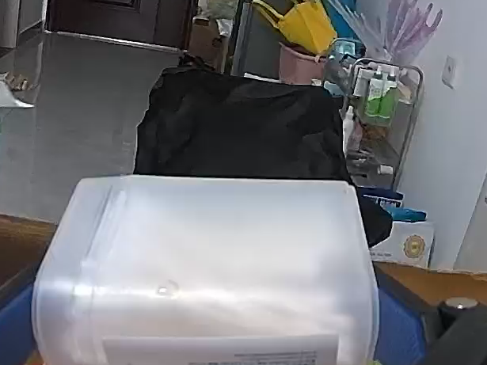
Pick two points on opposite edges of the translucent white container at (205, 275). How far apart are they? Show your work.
Physical size ≈ 7.4 cm
Edges: (34, 284), (377, 292)
Size in the image = √((377 − 34)² + (292 − 284)²) = 343 px
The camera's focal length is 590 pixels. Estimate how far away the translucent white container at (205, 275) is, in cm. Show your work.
Distance from the camera = focal length × physical size ÷ size in the image = 590 × 7.4 ÷ 343 = 12.7 cm
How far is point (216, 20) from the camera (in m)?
4.23
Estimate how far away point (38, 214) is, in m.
1.95
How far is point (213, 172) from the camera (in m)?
1.41
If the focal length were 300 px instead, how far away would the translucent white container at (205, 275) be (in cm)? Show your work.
Distance from the camera = focal length × physical size ÷ size in the image = 300 × 7.4 ÷ 343 = 6.5 cm
